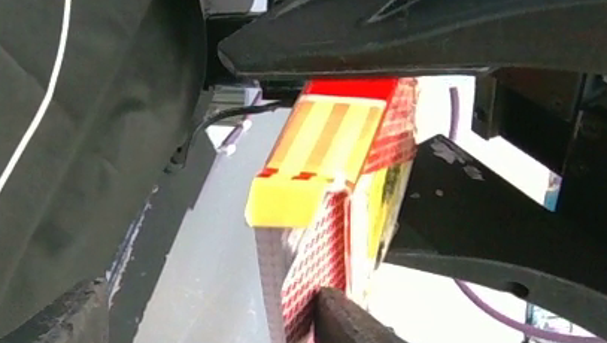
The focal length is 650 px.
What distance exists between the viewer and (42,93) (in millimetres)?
394

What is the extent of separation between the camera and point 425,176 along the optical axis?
0.23 metres

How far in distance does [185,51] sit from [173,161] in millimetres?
92

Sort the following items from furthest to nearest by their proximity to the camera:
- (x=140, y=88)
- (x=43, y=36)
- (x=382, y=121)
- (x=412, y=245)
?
(x=140, y=88)
(x=43, y=36)
(x=412, y=245)
(x=382, y=121)

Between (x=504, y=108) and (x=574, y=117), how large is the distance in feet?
0.13

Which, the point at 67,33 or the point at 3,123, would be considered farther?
the point at 67,33

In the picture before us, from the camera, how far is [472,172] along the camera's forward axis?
0.23 metres

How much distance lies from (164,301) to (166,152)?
0.423ft

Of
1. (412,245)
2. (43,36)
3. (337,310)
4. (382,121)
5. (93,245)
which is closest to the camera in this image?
(337,310)

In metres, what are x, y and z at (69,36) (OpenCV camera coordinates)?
(-0.153, -0.089, 0.412)

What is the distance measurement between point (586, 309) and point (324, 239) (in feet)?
0.33

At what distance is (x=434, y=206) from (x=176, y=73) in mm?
355

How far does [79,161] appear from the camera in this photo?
1.411 ft

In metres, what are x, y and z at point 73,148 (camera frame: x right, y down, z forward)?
(-0.156, -0.016, 0.423)

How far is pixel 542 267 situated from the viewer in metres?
0.20

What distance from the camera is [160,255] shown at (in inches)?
20.83

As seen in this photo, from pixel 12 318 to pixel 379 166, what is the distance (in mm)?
314

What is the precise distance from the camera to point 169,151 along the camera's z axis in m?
0.53

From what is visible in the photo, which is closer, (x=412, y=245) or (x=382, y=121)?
(x=382, y=121)

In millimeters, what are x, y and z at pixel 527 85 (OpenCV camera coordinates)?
(64, -24, 199)

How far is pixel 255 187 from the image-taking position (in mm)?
130

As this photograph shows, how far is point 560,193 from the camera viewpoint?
0.687 ft

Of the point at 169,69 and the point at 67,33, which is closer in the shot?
the point at 67,33
